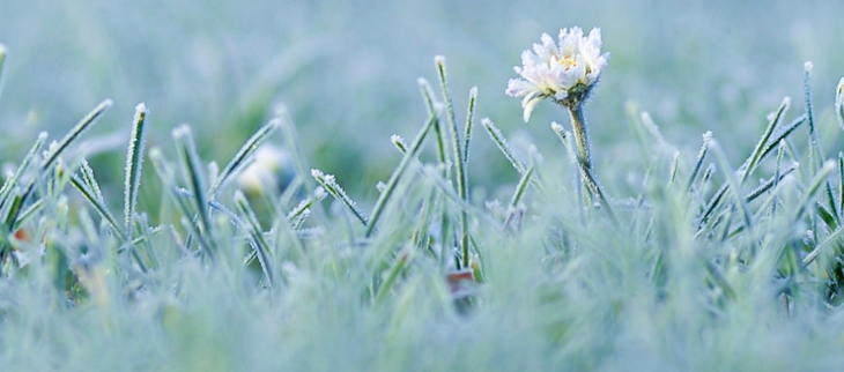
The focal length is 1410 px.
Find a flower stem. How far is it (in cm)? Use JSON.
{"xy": [586, 162], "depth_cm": 28.4}
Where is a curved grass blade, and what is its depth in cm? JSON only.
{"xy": [134, 164], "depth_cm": 28.0}
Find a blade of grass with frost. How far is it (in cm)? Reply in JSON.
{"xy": [457, 155], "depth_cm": 27.8}
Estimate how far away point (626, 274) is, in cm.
24.8
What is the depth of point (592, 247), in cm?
25.5
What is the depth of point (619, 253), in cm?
25.1
